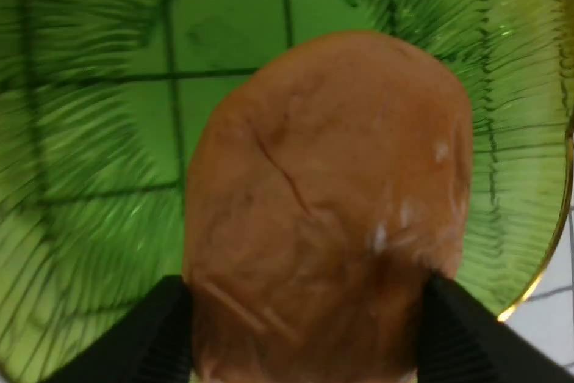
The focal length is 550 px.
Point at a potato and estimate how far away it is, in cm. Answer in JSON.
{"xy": [329, 168], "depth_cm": 10.0}
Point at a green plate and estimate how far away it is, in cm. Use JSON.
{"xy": [54, 137], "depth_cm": 18.7}
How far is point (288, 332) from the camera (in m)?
0.099
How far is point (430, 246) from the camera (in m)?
0.108
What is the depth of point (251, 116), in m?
0.104
